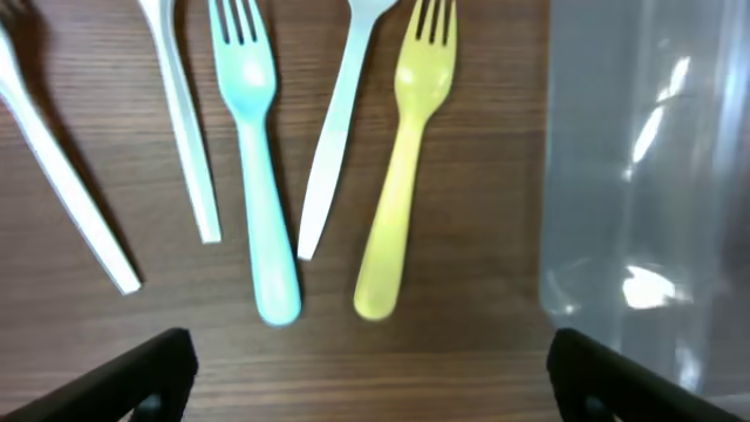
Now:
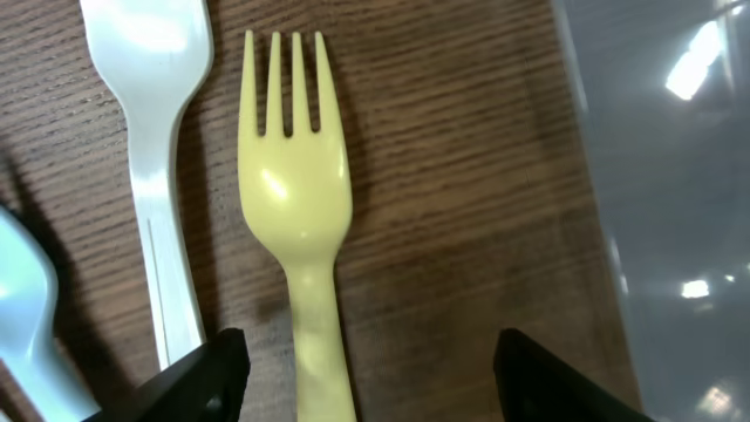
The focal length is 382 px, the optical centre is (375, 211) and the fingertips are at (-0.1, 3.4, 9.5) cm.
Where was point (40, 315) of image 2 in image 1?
[266, 102]
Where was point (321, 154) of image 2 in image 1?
[443, 59]
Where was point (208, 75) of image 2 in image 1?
[395, 3]
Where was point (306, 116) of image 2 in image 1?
[441, 37]
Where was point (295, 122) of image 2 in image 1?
[435, 38]
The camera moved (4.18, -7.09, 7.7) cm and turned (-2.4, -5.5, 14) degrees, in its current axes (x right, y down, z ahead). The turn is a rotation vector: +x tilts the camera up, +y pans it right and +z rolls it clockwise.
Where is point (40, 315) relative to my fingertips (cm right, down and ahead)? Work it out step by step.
Same point in image 1: (266, 102)
Lens distortion: small
Corrected for the turn = (266, 102) rotated by (2.4, 5.5, -14) degrees = (279, 113)
Shift in x = 279 - 40 = 239 px
Pixels from centre = 279 - 375 = -96 px
Depth = (focal length * move right - pixels from centre * move ahead) / shift = (382 * 4.18 - (-96) * 7.7) / 239 = (1596.76 - (-739.2)) / 239 = 2335.96 / 239 = 9.8 cm
Right of the camera = (x - centre x) * depth / focal length = (40 - 375) * 9.8 / 382 = -8.6 cm
Down from the camera = (y - centre y) * depth / focal length = (315 - 211) * 9.8 / 382 = 2.7 cm
Offset = (right, down, depth) - fingertips = (-8.6, 2.7, 9.8) - (-0.1, 3.4, 9.5) = (-8.5, -0.7, 0.3) cm
Is that point where the fingertips would close? no
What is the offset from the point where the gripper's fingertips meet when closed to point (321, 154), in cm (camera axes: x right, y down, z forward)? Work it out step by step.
Same point in image 1: (443, 59)
Lens distortion: small
Corrected for the turn = (443, 59) rotated by (2.4, 5.5, -14) degrees = (440, 20)
Shift in y = 20 - 154 = -134 px
Pixels from centre = 20 - 211 = -191 px
Depth = (focal length * move down - pixels from centre * move ahead) / shift = (382 * (-7.09) - (-191) * 7.7) / (-134) = (-2708.38 - (-1470.7)) / (-134) = -1237.68 / (-134) = 9.2 cm
Right of the camera = (x - centre x) * depth / focal length = (321 - 375) * 9.2 / 382 = -1.3 cm
Down from the camera = (y - centre y) * depth / focal length = (154 - 211) * 9.2 / 382 = -1.4 cm
Offset = (right, down, depth) - fingertips = (-1.3, -1.4, 9.2) - (-0.1, 3.4, 9.5) = (-1.2, -4.8, -0.3) cm
Is that point where the fingertips would close? no
